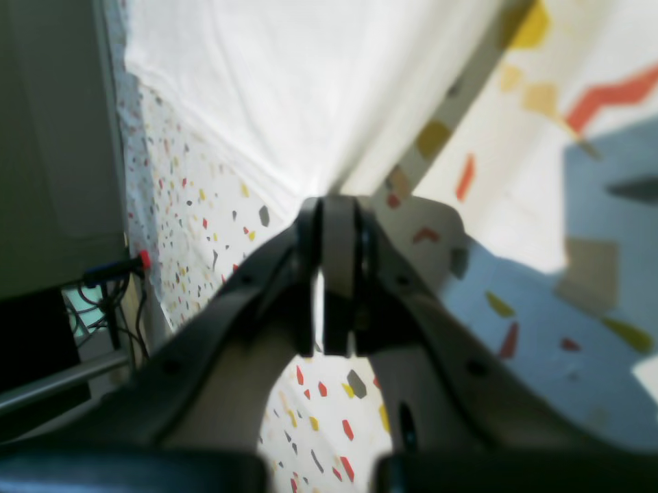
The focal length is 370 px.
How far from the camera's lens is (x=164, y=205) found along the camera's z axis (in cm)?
43.5

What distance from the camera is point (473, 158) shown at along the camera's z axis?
109 millimetres

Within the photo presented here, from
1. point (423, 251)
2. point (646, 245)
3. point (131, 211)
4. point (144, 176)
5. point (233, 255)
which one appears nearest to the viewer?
point (646, 245)

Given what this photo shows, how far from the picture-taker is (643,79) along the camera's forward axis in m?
0.075

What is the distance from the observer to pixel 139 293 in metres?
0.722

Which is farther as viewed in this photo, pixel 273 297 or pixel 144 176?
pixel 144 176

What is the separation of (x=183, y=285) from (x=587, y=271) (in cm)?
42.1

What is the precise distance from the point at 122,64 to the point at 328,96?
42.8cm

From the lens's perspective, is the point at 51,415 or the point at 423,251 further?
the point at 51,415

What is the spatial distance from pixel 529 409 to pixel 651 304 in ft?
0.161

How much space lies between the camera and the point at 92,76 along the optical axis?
55.4 centimetres

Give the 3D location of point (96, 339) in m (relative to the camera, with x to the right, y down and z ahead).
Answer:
(-0.739, 0.295, 1.181)

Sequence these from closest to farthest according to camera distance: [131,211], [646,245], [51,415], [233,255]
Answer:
[646,245] → [233,255] → [131,211] → [51,415]

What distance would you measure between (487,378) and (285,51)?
167 millimetres

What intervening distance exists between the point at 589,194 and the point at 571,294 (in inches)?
1.03

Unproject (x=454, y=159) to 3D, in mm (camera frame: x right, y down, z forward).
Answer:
(39, -27, 115)

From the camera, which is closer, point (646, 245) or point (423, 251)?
point (646, 245)

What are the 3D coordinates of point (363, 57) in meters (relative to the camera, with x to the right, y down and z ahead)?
(0.013, -0.069, 0.136)

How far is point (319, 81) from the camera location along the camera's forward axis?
0.161m

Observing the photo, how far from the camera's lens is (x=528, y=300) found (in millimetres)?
105

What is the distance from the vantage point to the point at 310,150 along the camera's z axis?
176mm

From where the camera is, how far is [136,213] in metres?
0.582

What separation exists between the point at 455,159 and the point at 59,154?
0.662 meters
